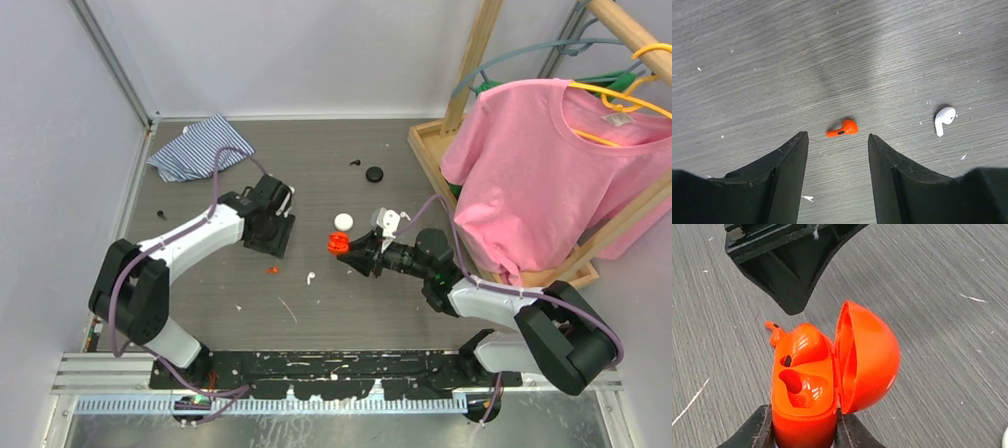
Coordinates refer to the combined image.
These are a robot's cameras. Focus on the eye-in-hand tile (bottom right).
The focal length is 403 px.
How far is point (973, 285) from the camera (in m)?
0.372
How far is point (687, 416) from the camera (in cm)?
31.7
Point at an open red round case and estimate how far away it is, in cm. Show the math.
Location: (842, 358)
Edges: (772, 383), (894, 376)
Apparent size = sqrt((894 - 772)**2 + (383 - 376)**2) = 122 px
True size ~ 3.8 cm
Distance from the camera = focal length * true size / apparent size = 403 * 3.8 / 122 = 12.6 cm
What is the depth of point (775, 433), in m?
0.128
